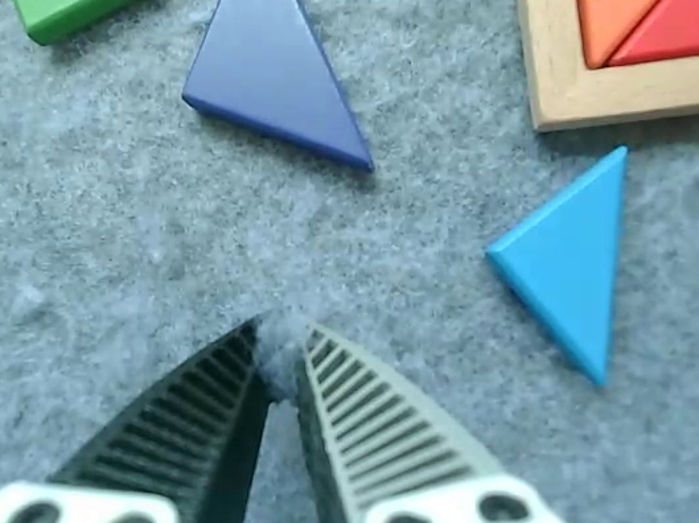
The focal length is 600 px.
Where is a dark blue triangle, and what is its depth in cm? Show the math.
Location: (274, 58)
Edges: (187, 101), (319, 41)
Span in the image = √((319 - 187)² + (101 - 41)²) = 145 px
Real span ≈ 3.2 cm
Depth = focal length × real span / span in the image = 600 × 3.2 / 145 = 13.2 cm
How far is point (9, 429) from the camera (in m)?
0.143
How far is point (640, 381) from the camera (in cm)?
12.1
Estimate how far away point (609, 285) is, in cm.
11.6
